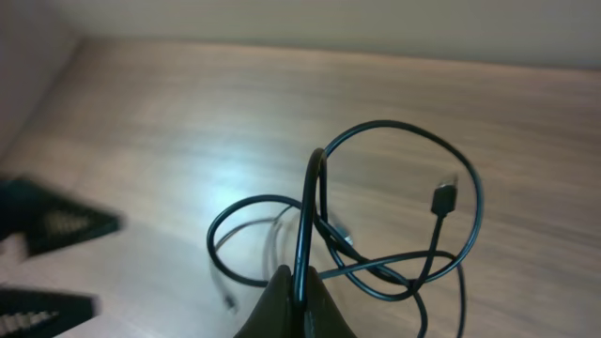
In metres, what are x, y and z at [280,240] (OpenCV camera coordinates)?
(-0.025, 0.103, 0.435)

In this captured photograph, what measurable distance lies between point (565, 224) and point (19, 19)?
105.2cm

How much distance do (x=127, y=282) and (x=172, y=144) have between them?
24.3 cm

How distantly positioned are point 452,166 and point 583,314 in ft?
0.660

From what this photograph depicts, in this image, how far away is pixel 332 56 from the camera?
0.530 metres

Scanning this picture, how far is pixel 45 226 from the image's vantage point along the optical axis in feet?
0.745

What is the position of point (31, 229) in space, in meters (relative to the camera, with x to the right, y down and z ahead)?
(-0.198, 0.046, 0.224)

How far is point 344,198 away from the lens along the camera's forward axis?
43.2 centimetres

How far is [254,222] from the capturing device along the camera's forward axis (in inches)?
17.98

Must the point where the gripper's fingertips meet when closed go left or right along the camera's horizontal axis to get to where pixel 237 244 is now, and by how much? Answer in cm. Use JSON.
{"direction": "left", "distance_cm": 8.9}

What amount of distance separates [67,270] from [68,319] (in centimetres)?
45.7

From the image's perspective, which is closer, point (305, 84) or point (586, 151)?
point (586, 151)

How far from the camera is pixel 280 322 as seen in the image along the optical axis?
0.061 m

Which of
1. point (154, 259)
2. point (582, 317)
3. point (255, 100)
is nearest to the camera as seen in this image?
point (582, 317)

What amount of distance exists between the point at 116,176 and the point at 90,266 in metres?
0.162

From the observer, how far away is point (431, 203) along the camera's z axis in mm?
396

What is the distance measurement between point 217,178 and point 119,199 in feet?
0.649

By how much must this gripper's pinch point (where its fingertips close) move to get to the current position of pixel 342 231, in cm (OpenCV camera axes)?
(6.1, 5.1, 32.1)

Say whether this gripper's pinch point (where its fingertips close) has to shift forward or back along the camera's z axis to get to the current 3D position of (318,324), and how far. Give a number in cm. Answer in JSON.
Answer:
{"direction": "back", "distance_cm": 3.5}

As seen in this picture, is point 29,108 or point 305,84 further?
point 29,108

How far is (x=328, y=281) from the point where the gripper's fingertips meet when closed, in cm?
32.5

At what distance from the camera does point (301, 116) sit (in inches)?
19.77

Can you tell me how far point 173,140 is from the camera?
0.562 m

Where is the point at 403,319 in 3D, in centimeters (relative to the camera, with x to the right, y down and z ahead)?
(12.5, 17.9, 35.8)

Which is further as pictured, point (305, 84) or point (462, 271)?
point (305, 84)

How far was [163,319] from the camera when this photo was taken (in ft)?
1.444

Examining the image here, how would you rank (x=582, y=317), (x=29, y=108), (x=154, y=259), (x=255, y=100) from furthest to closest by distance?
(x=29, y=108), (x=255, y=100), (x=154, y=259), (x=582, y=317)
